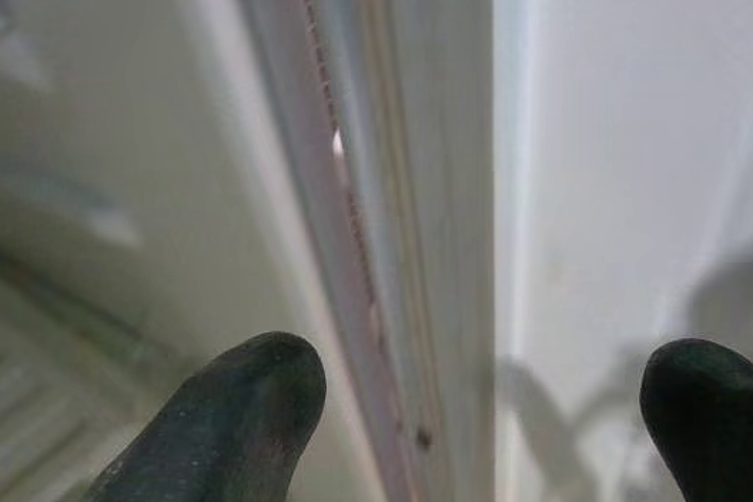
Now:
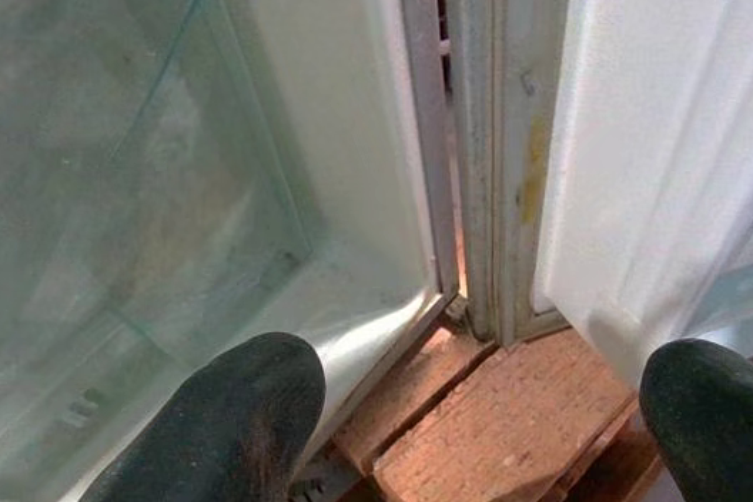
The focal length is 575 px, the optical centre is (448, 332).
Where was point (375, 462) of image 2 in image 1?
out of view
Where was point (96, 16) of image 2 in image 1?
hidden
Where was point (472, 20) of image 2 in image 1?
[424, 488]
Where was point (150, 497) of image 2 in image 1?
on the gripper
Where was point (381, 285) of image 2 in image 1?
out of view
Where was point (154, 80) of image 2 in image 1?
out of view
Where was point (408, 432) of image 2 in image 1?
out of view
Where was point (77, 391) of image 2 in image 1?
out of view
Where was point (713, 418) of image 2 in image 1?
on the gripper
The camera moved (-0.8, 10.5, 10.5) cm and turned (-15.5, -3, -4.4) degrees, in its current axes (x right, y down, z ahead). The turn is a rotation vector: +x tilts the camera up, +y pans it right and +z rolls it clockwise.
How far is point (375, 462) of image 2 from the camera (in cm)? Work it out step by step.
In image 1: out of view, so can't triangulate
Estimated depth: about 39.3 cm
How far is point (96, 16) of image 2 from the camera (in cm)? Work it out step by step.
In image 1: hidden, so can't triangulate
Estimated depth: about 20.9 cm
